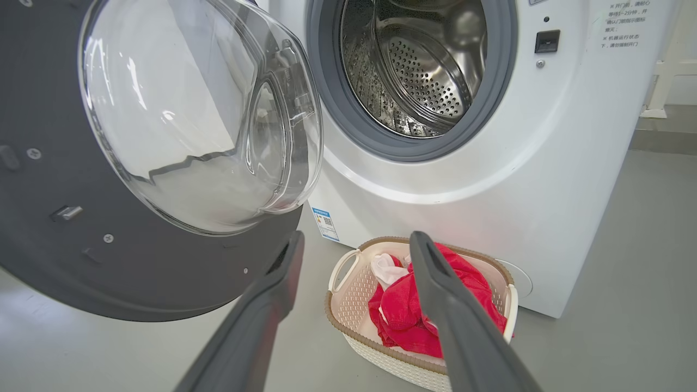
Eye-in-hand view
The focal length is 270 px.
farther from camera: the spot at pixel (159, 209) or the spot at pixel (506, 328)?
Options: the spot at pixel (159, 209) | the spot at pixel (506, 328)
the spot at pixel (506, 328)
Tell me the distance from the camera to the spot at pixel (625, 245).
Options: 45.9 inches | 97.5 inches | 21.6 inches
21.6 inches
What distance separates the spot at pixel (584, 208) from the spot at pixel (126, 96)?
Options: 43.8 inches | 20.0 inches
20.0 inches
For the spot at pixel (60, 331) and the spot at pixel (584, 208), how much farther from the camera is the first?
Options: 15.1 inches | 25.6 inches
15.1 inches
Checking: how far is the spot at pixel (509, 99) from my camera right now?
Options: 6.6 inches | 13.3 inches | 3.3 inches
13.3 inches
Where along the depth axis is the spot at pixel (126, 96), counting from the camera?
Options: 13.4 inches | 8.3 inches
8.3 inches
